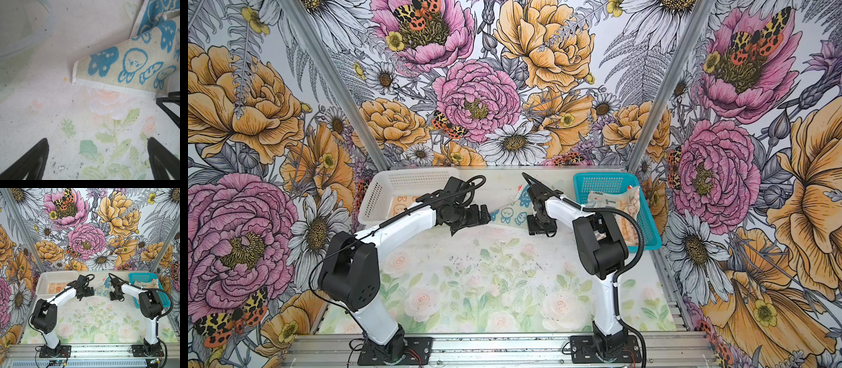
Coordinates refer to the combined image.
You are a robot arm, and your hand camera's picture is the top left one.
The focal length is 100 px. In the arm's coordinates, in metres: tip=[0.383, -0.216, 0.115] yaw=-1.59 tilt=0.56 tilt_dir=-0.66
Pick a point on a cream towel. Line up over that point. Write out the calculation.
Cream towel: at (137, 62)
Spot straight below the gripper: (78, 114)
Offset right in the picture ≈ 0.111 m
Offset up in the picture ≈ 0.093 m
Picture right, in the arm's axes = (cos(yaw), sin(yaw)) = (cos(-1.59), sin(-1.59)) = (-0.019, -1.000)
Picture up, in the arm's axes = (-sin(yaw), cos(yaw)) = (1.000, -0.019)
Move = offset right × picture right + offset up × picture up = 0.111 × (-0.019, -1.000) + 0.093 × (1.000, -0.019) = (0.091, -0.113) m
New position = tip + move = (0.383, -0.216) + (0.091, -0.113) = (0.474, -0.329) m
Length of the move = √(0.091² + (-0.113)²) = 0.145 m
Lined up before the move (within 0.02 m)? 0.145 ≥ 0.02, so no
